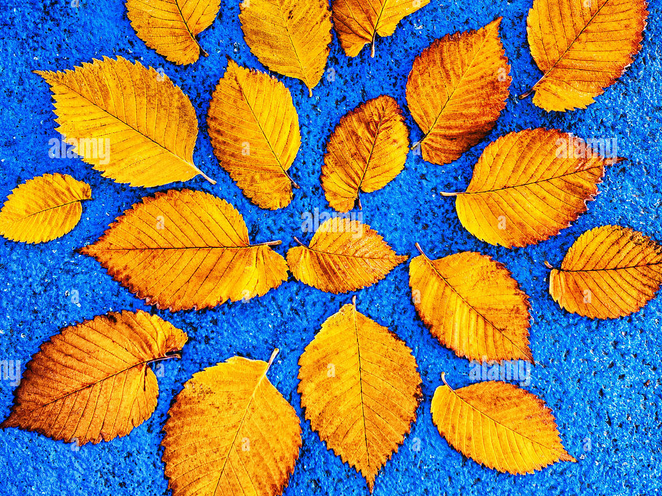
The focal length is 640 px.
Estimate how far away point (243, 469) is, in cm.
27.9
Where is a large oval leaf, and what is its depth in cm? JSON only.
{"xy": [95, 378], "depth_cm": 28.0}
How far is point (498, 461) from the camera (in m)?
0.28
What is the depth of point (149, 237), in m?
0.28
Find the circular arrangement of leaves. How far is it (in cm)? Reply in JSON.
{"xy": [345, 253], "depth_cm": 28.4}
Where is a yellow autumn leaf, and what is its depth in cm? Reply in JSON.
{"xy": [187, 252], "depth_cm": 27.8}
